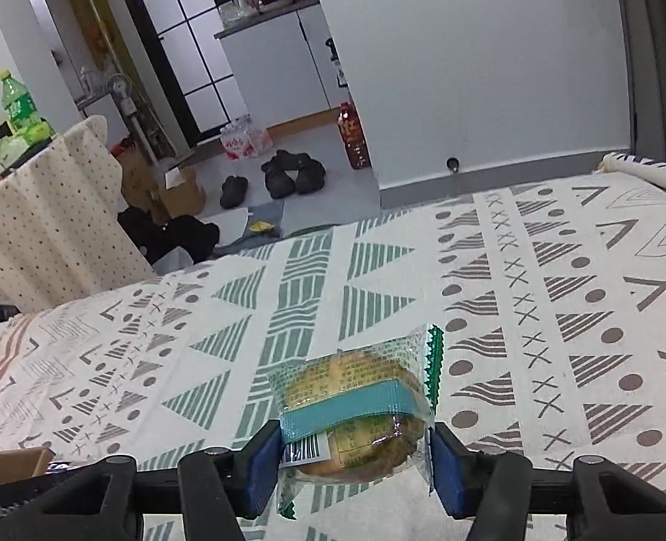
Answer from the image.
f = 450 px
**In this picture, how far from the camera is the wrapped cake? Reply in plain English.**
Roughly 0.12 m.

**Can you tell how far the surface at (581, 71) is from the camera? Reply in plain English.**
Approximately 1.18 m.

